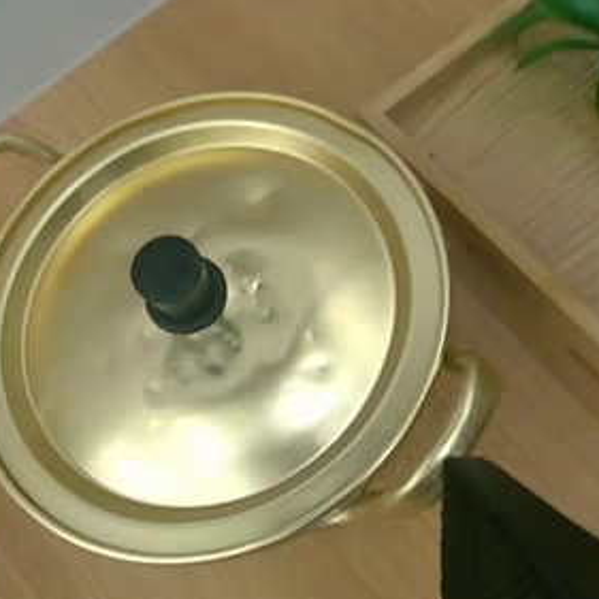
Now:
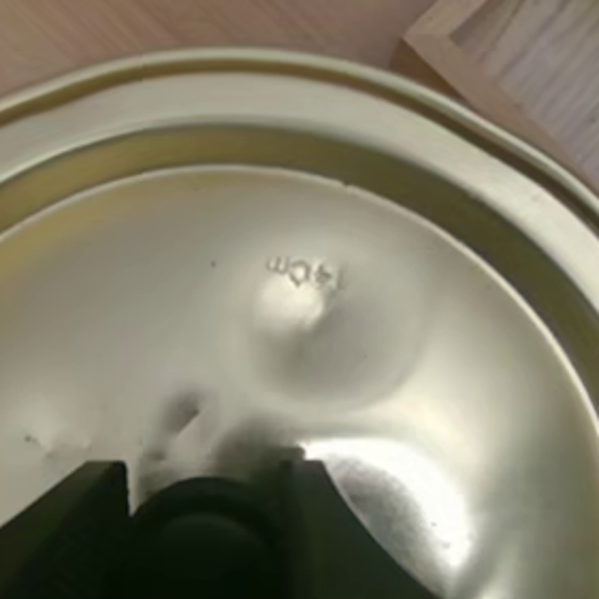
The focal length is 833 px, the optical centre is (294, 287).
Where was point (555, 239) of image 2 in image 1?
[369, 165]
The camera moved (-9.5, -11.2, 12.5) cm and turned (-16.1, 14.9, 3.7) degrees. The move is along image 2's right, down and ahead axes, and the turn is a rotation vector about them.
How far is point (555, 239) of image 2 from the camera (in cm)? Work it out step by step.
Match in image 1: (369, 165)
Lens distortion: small
With the camera's turn undone = (369, 165) rotated by (16.1, -14.9, -3.7) degrees = (129, -94)
Disparity in x = 129 - 555 = -426 px
Pixels from centre = 129 - 294 = -165 px
Depth = (focal length × move right - pixels from centre × move ahead) / disparity = (833 × (-9.5) - (-165) × 12.5) / (-426) = (-7913.5 - (-2062.5)) / (-426) = -5851 / (-426) = 13.7 cm
